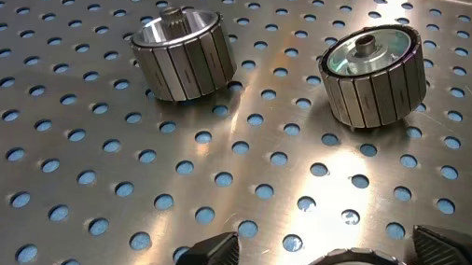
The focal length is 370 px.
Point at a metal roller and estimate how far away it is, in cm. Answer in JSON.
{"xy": [186, 62], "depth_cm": 14.5}
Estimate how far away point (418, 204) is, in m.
0.128
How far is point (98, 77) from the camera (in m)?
0.169
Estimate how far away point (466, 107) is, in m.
0.157
